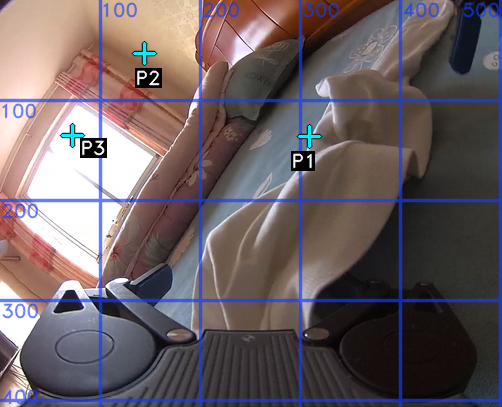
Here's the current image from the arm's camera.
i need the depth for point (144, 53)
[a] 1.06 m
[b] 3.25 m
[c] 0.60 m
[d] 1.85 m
[d]
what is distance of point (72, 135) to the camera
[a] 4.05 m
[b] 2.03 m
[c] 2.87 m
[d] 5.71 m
[b]
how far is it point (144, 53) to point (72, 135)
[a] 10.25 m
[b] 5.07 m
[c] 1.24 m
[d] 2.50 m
[c]
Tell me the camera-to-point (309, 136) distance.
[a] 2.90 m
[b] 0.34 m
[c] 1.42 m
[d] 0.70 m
[b]
